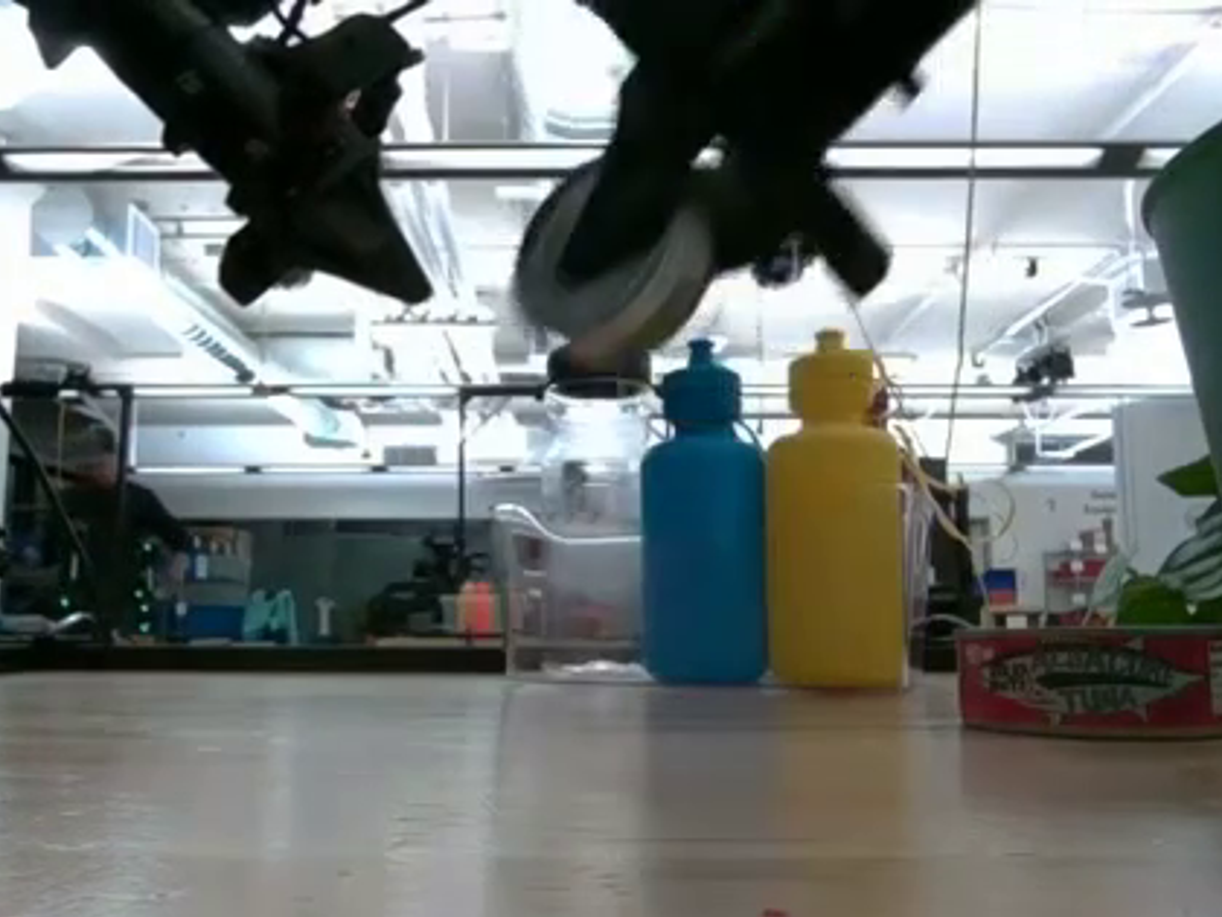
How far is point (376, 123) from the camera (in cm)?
52.7
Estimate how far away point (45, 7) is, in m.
0.434
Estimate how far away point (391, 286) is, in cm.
48.9
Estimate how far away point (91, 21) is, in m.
0.442
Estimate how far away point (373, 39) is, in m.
0.411
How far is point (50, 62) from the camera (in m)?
0.459
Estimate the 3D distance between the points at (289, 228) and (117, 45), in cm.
10.8
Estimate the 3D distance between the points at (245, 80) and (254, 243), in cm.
9.6
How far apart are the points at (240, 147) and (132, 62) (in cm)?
6.1
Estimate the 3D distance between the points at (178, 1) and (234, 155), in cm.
7.2
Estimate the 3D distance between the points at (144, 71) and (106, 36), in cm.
2.2
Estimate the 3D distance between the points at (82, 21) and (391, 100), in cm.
14.8
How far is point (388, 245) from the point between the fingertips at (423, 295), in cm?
3.1
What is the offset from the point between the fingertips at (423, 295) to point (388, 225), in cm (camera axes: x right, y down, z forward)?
-1.5, -3.2, -1.6
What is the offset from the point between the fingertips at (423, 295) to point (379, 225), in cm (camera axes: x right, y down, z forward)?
-1.9, -3.1, -1.8
